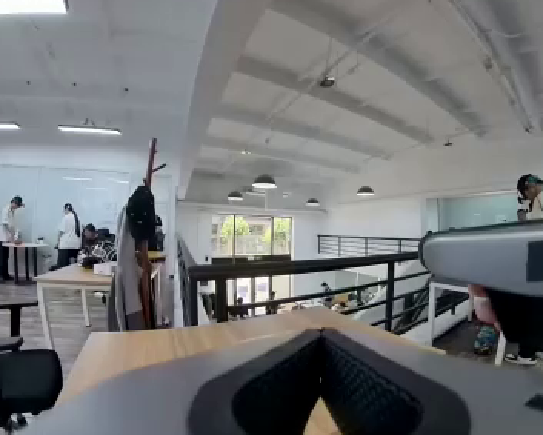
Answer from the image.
Estimate how far from the lens the table near (142, 351) is.
2.5 ft or so.
What distance separates the spot at (297, 139) from the camera?
Its depth is about 18.4 ft.
How far from the table near (142, 351) is the spot at (328, 43)?
That's roughly 12.0 ft.
If I'm looking through this camera, how far away is the spot at (276, 43)?
9.2 ft.
Is the distance from the camera to the spot at (328, 43) greater than the distance to the spot at (176, 306)? Answer yes or no.
no
Depth to the spot at (111, 142), please.
Its depth is about 15.5 ft.
Estimate the camera's range to the spot at (229, 177).
23.3 ft or so.
Taking depth into account, what's the distance between the spot at (229, 177) and the spot at (276, 43)?
Around 15.2 ft.
